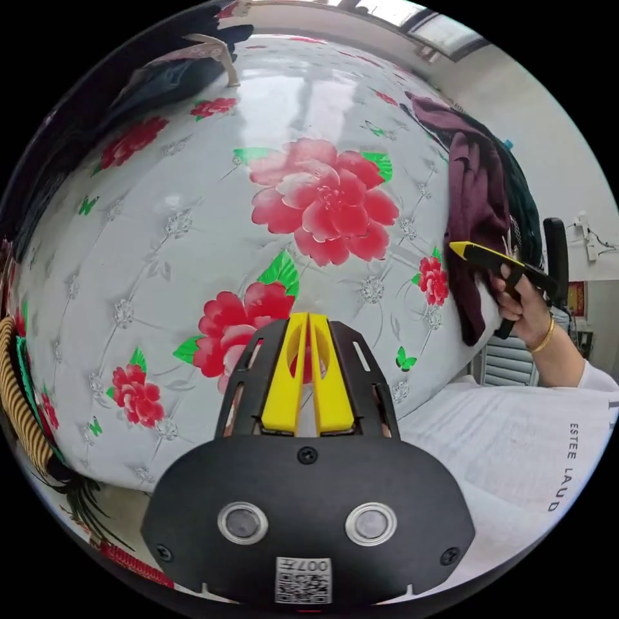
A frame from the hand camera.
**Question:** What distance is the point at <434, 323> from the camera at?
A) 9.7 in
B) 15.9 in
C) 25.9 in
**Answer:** A

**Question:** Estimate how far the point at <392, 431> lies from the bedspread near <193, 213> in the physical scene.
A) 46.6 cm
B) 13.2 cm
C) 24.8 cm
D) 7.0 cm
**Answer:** C

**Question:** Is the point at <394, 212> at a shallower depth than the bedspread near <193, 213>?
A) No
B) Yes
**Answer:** A

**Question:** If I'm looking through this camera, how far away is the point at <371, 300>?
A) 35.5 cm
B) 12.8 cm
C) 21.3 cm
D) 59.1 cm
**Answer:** C

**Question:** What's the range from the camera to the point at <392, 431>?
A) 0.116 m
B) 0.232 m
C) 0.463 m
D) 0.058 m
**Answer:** D

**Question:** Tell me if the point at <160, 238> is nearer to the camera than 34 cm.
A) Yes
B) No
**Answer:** A

